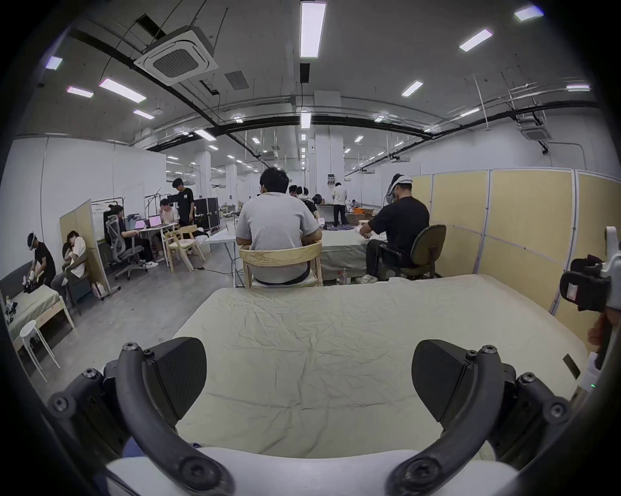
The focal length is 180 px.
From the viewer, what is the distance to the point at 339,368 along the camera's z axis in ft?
1.632

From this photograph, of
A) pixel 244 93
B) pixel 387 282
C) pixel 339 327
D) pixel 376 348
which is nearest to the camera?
pixel 376 348

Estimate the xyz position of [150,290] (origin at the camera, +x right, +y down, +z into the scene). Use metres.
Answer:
(-2.175, 0.561, 1.843)

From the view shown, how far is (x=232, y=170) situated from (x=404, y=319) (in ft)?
27.141

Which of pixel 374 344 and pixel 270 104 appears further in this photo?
pixel 270 104

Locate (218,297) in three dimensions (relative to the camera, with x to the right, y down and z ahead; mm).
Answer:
(-524, 273, 935)

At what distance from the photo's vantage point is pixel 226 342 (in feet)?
1.967

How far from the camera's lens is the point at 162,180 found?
4509mm

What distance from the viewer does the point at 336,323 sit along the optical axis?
72.6cm

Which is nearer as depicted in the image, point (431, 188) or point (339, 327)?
point (339, 327)

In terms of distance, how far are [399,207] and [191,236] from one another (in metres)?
3.225

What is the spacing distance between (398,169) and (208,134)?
554.4cm

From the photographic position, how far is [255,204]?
44.42 inches

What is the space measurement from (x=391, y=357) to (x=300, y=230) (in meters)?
0.890

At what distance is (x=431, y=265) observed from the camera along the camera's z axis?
4.655 feet

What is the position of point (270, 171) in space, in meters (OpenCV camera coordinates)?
(-0.285, -0.547, 1.212)

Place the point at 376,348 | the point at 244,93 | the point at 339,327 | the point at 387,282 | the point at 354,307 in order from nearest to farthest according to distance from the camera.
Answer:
1. the point at 376,348
2. the point at 339,327
3. the point at 354,307
4. the point at 387,282
5. the point at 244,93

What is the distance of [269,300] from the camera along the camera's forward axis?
0.915 m

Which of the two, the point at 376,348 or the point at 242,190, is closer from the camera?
the point at 376,348

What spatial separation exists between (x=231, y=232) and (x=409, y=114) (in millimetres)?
8490

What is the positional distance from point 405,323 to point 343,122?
6276 millimetres

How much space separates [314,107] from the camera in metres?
5.250

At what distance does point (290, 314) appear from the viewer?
0.807 m
